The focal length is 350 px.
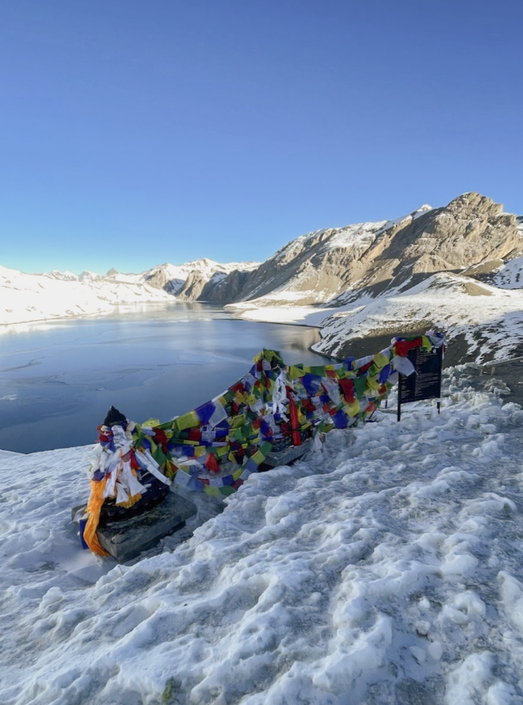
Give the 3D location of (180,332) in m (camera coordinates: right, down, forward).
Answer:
(-14.12, -3.51, 60.38)

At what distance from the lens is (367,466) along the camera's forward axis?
22.1 ft

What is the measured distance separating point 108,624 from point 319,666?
2292 millimetres

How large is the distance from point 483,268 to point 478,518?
80345mm

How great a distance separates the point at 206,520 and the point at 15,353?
46342 millimetres

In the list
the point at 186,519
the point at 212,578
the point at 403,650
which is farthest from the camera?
the point at 186,519

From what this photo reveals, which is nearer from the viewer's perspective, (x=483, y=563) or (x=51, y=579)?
(x=483, y=563)

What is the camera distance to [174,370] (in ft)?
102

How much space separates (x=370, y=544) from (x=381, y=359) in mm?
5277

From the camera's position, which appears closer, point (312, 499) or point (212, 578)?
point (212, 578)

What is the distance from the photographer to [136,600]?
157 inches

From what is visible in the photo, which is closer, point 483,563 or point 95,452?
point 483,563

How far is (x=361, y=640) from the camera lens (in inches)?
113

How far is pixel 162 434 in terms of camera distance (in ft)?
21.8

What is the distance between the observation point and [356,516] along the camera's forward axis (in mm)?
4930

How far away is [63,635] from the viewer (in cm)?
371

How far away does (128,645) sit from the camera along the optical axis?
320 cm

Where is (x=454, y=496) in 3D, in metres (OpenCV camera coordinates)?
(2.93, 2.20, 5.27)

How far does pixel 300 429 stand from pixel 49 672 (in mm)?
5625

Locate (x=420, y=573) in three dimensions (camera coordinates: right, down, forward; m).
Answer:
(1.67, 2.33, 3.63)

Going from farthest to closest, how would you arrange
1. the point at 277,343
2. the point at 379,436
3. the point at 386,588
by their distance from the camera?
the point at 277,343 > the point at 379,436 > the point at 386,588

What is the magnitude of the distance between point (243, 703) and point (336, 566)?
174 cm

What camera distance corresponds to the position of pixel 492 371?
12.3 m
